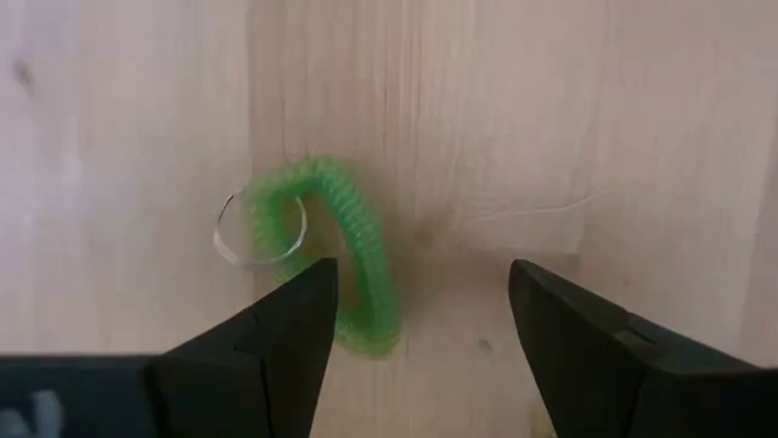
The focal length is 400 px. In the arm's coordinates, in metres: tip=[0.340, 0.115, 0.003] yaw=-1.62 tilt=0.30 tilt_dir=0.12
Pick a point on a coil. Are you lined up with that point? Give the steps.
Coil: pixel (370, 309)
Where the gripper would land: (426, 282)
Gap right in the image ~ -0.017 m
Gap up in the image ~ -0.008 m
Image right, in the arm's axes = (cos(yaw), sin(yaw)) = (cos(-1.62), sin(-1.62)) = (-0.049, -0.999)
Image up, in the arm's axes = (-sin(yaw), cos(yaw)) = (0.999, -0.049)
Move = gap right * image right + gap up * image up = -0.017 * (-0.049, -0.999) + (-0.008) * (0.999, -0.049) = (-0.007, 0.017) m
New position = tip + move = (0.340, 0.115) + (-0.007, 0.017) = (0.333, 0.132) m
Length of the move = sqrt((-0.007)**2 + 0.017**2) = 0.018 m
Lined up (within 0.02 m)? 0.018 < 0.02, so yes
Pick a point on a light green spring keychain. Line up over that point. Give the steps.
Light green spring keychain: pixel (364, 263)
Where the gripper would land: (426, 282)
Gap right in the image ~ -0.017 m
Gap up in the image ~ 0.006 m
Image right, in the arm's axes = (cos(yaw), sin(yaw)) = (cos(-1.62), sin(-1.62)) = (-0.049, -0.999)
Image up, in the arm's axes = (-sin(yaw), cos(yaw)) = (0.999, -0.049)
Move = gap right * image right + gap up * image up = -0.017 * (-0.049, -0.999) + 0.006 * (0.999, -0.049) = (0.007, 0.017) m
New position = tip + move = (0.340, 0.115) + (0.007, 0.017) = (0.347, 0.132) m
Length of the move = sqrt(0.007**2 + 0.017**2) = 0.018 m
Lined up to begin with (within 0.02 m)? 0.018 < 0.02, so yes
